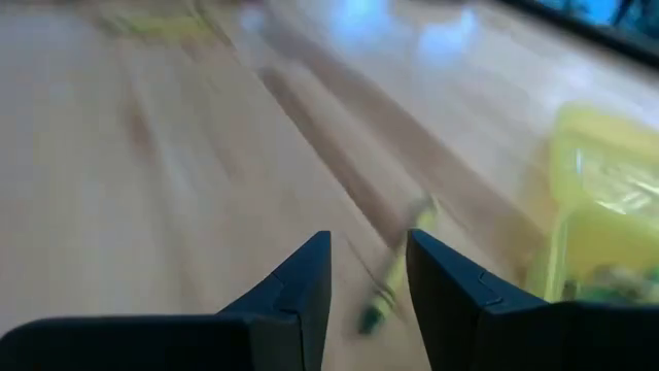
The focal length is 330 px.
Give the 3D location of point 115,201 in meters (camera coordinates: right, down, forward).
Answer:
(-0.112, 0.008, 0.168)

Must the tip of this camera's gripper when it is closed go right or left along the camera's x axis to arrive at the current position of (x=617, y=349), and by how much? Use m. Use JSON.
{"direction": "right", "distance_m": 0.019}

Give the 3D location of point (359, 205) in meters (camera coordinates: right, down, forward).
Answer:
(0.013, 0.011, 0.184)

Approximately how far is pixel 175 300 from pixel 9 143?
0.15m

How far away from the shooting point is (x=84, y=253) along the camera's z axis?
0.15m

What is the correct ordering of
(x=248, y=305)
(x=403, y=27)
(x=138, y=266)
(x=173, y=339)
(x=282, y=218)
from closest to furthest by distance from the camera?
1. (x=173, y=339)
2. (x=248, y=305)
3. (x=138, y=266)
4. (x=282, y=218)
5. (x=403, y=27)

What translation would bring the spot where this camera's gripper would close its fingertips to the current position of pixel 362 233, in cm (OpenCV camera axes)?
(0.3, 0.6, 6.2)

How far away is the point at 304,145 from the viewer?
21.3 cm

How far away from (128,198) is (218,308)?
0.08 metres

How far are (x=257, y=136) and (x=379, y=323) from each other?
0.444ft

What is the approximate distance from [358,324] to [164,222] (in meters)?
0.10

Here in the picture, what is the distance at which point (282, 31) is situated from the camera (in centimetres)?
33.1

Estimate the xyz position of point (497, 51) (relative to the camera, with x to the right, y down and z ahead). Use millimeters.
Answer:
(174, -145, 355)

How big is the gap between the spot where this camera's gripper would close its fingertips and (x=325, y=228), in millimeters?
63

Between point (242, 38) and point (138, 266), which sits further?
point (242, 38)

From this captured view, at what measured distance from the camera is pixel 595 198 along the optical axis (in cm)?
20.5

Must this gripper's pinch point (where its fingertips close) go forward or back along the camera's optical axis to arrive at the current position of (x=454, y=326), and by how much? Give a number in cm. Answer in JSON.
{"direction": "back", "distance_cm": 4.1}

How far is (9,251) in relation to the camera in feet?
0.47

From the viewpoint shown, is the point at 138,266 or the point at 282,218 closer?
the point at 138,266

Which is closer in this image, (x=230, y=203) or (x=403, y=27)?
(x=230, y=203)

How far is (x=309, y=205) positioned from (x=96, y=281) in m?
0.10

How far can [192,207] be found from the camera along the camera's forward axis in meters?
0.17

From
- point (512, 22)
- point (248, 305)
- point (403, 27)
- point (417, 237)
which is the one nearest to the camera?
point (248, 305)

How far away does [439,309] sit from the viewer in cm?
7.6

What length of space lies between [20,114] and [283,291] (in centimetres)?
24.1

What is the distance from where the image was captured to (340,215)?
17.7cm

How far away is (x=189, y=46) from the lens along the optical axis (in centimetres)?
28.8
